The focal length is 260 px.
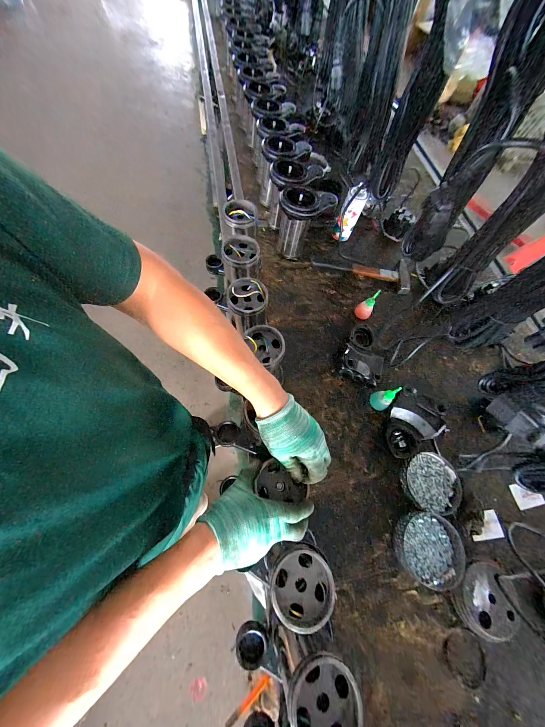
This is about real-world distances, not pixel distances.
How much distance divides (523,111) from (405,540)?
28.67 inches

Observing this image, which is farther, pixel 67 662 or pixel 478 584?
pixel 478 584

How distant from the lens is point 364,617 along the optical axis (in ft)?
1.651

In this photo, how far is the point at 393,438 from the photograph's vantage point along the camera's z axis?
640 mm

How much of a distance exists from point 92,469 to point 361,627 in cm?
60.0

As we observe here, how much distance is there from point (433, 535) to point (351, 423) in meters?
0.286

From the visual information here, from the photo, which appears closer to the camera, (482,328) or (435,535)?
(482,328)

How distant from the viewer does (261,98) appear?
0.955 metres

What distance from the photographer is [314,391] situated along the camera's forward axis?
701 millimetres

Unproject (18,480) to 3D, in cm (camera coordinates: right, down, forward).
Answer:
(-16.5, 7.6, 16.6)

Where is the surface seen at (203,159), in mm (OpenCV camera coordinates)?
(-548, -1619, 2038)

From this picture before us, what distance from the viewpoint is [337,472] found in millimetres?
617

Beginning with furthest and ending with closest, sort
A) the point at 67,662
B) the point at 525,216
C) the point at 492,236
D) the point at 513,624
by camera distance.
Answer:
1. the point at 513,624
2. the point at 492,236
3. the point at 525,216
4. the point at 67,662

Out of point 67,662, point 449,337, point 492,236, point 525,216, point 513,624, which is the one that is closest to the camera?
point 67,662

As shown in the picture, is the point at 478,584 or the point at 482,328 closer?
the point at 482,328

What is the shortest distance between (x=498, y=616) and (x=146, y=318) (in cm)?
85.1

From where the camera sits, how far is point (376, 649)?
19.12 inches

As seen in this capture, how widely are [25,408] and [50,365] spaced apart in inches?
1.33

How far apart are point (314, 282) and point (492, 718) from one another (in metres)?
1.006

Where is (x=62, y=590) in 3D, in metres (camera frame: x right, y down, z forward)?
(-0.163, 0.176, 0.199)

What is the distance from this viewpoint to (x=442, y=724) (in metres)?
0.450

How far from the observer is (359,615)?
0.503m

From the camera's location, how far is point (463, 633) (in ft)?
1.661
